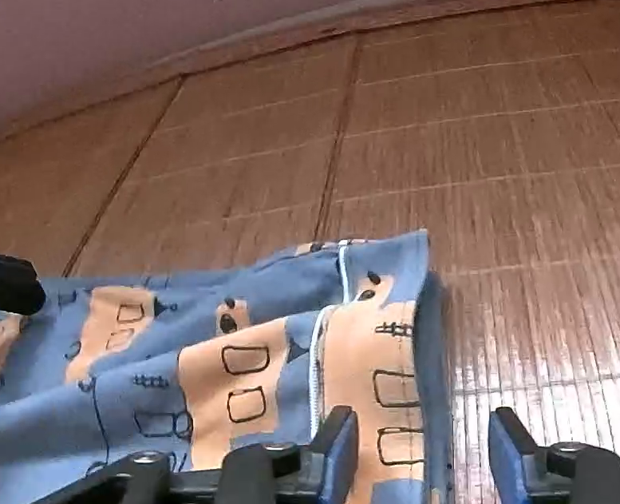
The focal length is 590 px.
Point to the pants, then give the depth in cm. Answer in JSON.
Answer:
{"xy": [136, 367], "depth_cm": 22.9}

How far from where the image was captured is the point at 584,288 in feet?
0.697

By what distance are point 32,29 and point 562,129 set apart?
1.896 ft

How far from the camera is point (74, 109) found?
0.562 m

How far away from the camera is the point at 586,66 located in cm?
33.3

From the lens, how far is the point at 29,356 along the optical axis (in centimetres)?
28.6

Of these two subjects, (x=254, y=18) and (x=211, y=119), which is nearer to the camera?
(x=211, y=119)

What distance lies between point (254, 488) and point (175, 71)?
19.66 inches

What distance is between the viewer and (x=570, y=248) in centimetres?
23.0

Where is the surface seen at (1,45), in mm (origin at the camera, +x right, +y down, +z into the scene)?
(-373, -241, 619)

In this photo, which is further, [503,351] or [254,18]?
[254,18]

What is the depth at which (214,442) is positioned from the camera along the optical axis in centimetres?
20.4

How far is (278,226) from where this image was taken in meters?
0.304

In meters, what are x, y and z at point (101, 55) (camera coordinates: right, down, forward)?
(-0.233, -0.211, 0.609)

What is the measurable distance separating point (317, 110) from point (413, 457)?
0.865ft

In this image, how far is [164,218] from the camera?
34.8 cm

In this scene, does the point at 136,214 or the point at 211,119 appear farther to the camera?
the point at 211,119
